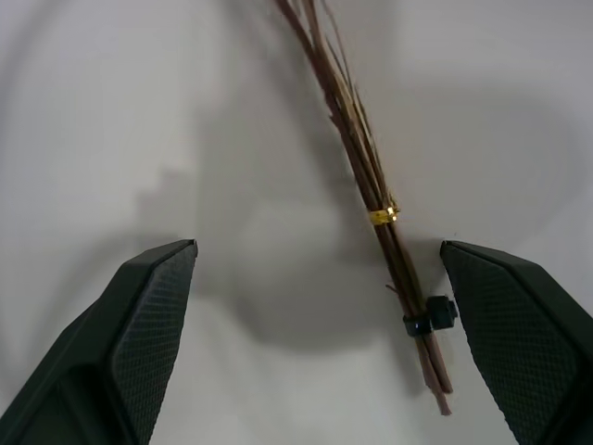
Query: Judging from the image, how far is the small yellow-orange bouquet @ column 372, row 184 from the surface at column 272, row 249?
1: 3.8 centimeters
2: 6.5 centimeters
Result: 1
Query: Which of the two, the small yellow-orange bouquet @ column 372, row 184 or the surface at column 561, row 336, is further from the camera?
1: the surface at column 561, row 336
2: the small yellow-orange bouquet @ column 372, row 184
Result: 2
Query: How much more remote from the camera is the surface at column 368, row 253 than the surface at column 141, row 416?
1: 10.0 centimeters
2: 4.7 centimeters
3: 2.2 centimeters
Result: 2
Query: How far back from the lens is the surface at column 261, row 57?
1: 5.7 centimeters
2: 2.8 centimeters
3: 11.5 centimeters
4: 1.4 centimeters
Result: 3
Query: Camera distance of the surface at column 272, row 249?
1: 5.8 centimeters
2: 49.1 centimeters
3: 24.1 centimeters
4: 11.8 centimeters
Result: 4
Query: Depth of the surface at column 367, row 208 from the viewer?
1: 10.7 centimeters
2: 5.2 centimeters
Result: 1
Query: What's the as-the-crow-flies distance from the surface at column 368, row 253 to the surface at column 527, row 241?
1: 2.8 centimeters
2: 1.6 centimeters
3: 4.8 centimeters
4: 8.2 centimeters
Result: 3
